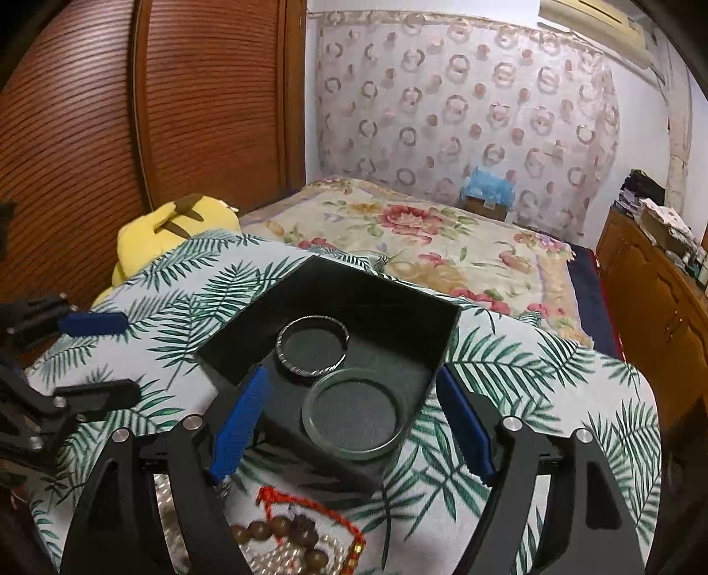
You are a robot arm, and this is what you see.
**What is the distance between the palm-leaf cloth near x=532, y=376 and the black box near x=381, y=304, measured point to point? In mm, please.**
147 millimeters.

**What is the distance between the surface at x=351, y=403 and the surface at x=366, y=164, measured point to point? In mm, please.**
2126 millimeters.

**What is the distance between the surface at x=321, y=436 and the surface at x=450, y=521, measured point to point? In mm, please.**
101 millimeters.

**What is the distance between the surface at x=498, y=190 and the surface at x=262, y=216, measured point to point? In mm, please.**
1542 millimeters.

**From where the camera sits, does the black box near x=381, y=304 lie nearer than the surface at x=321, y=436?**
No.

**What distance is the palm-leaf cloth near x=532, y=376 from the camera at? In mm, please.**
191 millimeters.

